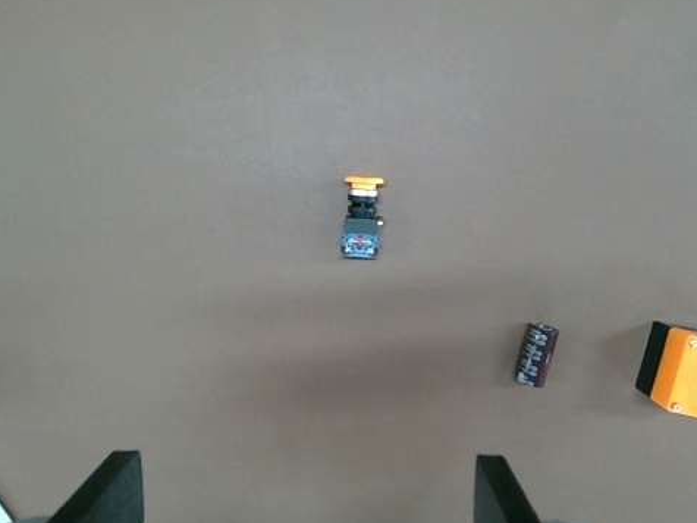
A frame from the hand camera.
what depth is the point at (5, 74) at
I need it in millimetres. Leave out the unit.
565
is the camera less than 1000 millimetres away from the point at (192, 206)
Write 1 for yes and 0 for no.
1
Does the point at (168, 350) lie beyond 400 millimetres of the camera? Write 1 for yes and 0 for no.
1
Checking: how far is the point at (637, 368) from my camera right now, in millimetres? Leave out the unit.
601
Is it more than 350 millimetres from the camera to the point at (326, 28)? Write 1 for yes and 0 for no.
1
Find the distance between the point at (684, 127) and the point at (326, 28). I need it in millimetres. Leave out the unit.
373
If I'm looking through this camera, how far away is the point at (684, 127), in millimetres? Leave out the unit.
568
